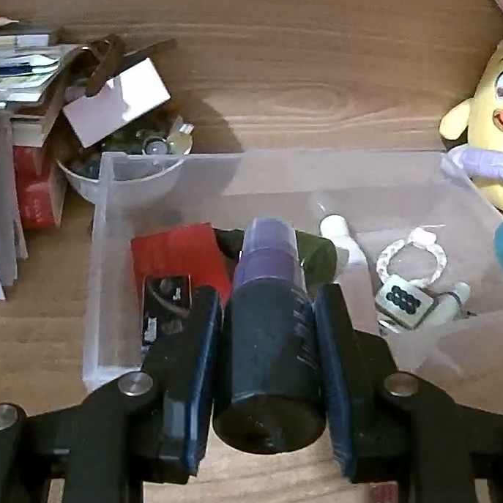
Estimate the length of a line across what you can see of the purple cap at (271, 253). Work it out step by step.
Real size ≈ 1.8 cm
Endpoints: (240, 253), (297, 253)
Size in pixels = 297 - 240 = 57 px
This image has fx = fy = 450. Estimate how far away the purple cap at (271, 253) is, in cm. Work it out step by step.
Depth = focal length × real size / size in pixels = 450 × 1.8 / 57 = 14.2 cm
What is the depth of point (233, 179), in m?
0.307
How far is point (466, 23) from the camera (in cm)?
41.4
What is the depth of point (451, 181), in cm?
32.9
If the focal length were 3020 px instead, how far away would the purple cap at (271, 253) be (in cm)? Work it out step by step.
Depth = focal length × real size / size in pixels = 3020 × 1.8 / 57 = 95.4 cm
